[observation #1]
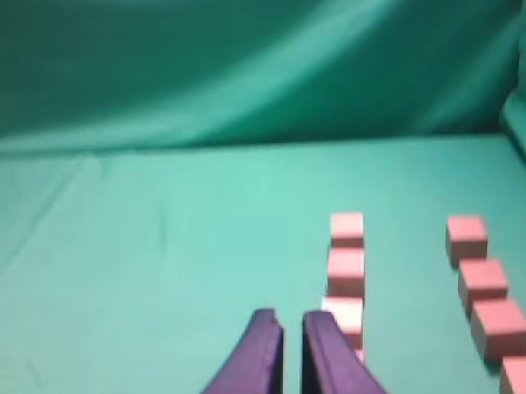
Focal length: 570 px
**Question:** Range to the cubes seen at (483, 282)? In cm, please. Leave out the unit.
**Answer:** 41.1

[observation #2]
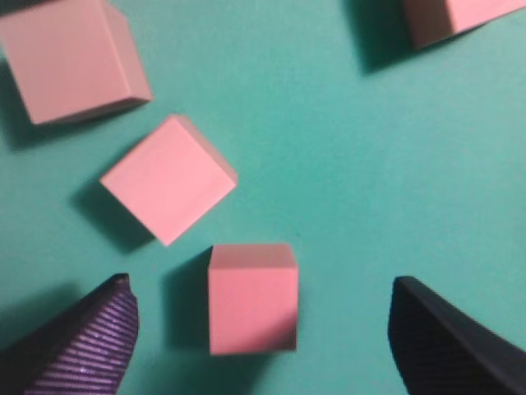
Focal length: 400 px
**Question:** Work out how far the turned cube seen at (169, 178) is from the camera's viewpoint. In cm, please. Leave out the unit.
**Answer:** 12.5

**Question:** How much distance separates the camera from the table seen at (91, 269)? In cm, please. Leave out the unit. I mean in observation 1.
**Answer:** 52.1

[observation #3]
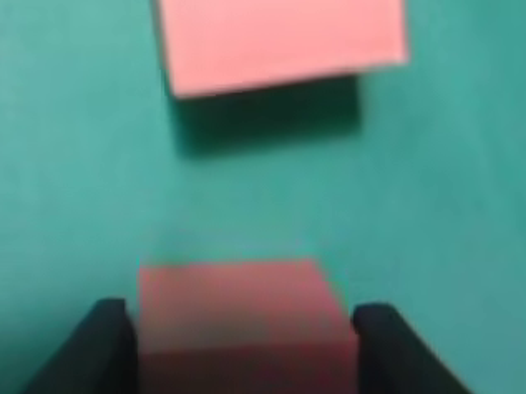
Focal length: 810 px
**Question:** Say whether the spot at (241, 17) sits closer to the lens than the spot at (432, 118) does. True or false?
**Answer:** true

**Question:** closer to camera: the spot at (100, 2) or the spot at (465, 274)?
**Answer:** spot at (100, 2)

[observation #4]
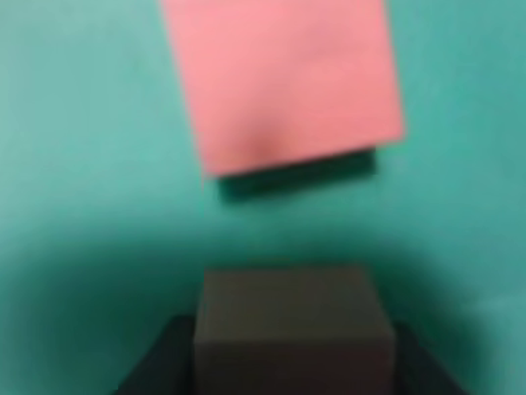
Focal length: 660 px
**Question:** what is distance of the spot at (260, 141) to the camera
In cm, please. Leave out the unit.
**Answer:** 9.5

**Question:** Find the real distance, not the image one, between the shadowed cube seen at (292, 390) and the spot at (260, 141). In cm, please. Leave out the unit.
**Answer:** 3.9

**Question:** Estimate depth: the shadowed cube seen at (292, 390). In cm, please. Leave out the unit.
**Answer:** 10.2

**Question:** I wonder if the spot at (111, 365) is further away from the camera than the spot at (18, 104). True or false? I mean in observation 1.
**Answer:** false

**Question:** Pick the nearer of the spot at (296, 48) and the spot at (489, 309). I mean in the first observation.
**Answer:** spot at (489, 309)

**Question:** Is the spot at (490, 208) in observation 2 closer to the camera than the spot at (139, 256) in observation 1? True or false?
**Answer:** true

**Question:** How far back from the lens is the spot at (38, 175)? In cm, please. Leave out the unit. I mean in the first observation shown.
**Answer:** 68.5

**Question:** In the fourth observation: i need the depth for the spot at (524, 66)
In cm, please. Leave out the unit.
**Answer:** 12.3

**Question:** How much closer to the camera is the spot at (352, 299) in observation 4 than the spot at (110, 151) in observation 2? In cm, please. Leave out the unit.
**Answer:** 3.7

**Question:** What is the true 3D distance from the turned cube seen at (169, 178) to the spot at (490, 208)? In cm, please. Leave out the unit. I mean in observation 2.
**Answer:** 12.7

